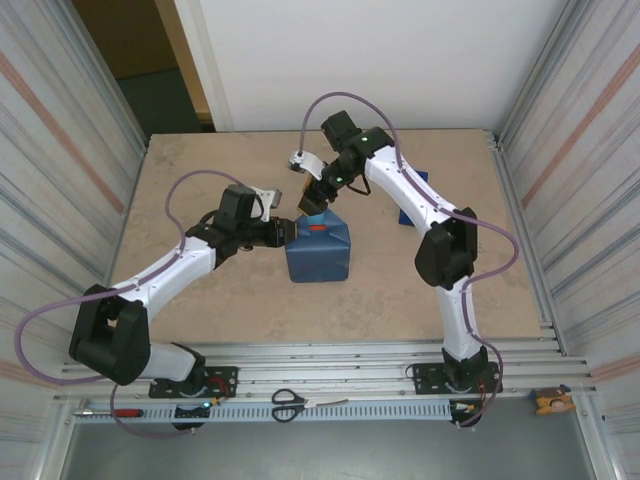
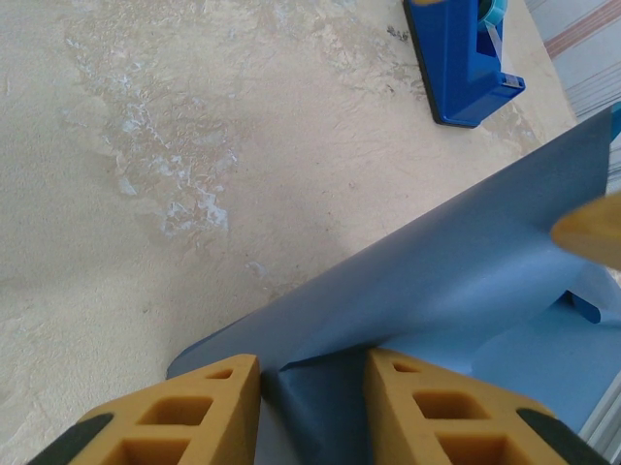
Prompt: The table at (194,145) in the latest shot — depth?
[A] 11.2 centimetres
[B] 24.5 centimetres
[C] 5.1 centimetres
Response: [B] 24.5 centimetres

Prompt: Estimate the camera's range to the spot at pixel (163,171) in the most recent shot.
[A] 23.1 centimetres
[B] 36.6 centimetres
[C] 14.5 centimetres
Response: [A] 23.1 centimetres

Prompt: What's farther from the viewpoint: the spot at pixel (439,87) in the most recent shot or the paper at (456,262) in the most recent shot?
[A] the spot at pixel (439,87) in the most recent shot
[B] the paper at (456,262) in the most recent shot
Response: [A] the spot at pixel (439,87) in the most recent shot

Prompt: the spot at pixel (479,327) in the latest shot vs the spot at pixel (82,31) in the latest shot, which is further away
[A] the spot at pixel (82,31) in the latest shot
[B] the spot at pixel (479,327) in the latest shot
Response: [A] the spot at pixel (82,31) in the latest shot

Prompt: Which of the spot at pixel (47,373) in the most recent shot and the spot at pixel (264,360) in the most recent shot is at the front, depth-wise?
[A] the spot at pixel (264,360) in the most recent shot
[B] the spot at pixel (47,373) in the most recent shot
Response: [A] the spot at pixel (264,360) in the most recent shot

